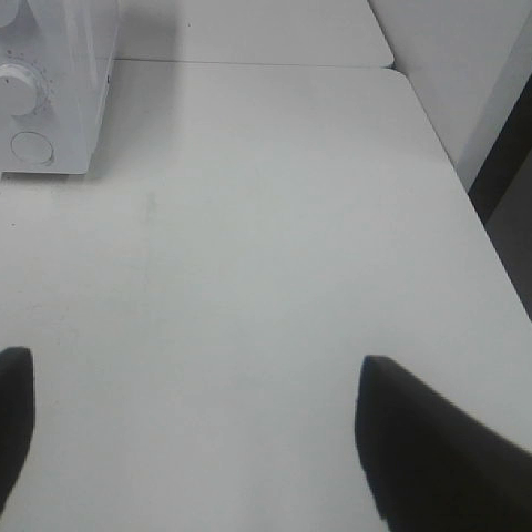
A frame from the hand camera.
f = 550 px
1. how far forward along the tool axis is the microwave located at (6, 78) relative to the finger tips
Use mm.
344
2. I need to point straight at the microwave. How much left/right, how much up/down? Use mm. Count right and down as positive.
(-144, -46)
